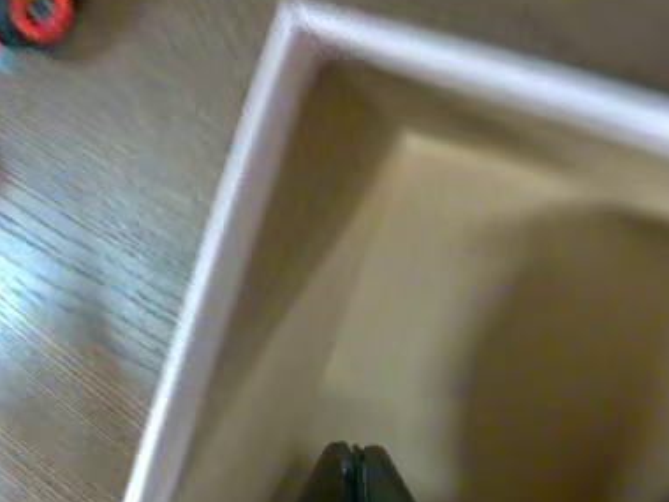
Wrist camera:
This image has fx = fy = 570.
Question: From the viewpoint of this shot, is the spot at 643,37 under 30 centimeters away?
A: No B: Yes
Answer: B: Yes

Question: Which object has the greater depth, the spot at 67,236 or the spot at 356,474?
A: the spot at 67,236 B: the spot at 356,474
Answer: A: the spot at 67,236

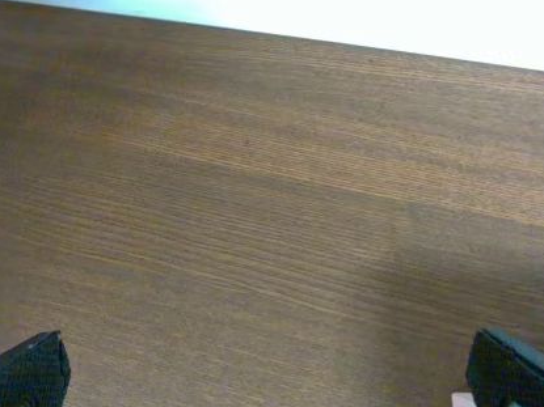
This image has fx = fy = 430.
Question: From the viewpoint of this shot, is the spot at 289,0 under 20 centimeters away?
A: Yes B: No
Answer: B: No

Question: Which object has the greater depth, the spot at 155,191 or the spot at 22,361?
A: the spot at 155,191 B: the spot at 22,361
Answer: A: the spot at 155,191

